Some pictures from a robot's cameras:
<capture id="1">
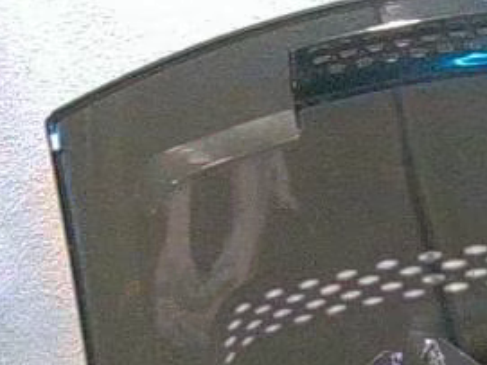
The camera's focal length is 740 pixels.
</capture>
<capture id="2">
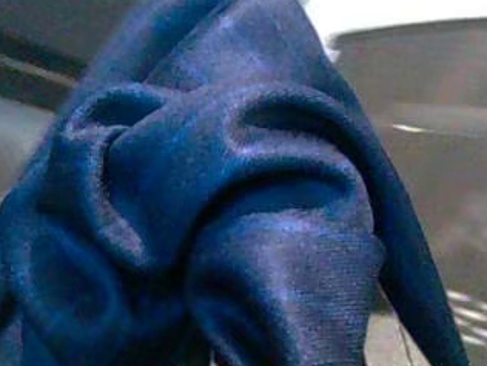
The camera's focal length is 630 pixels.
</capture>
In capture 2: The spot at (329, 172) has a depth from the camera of 85 millimeters.
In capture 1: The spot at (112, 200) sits 451 millimeters from the camera.
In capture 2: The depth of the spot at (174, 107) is 94 millimeters.
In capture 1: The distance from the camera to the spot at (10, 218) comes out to 613 millimeters.
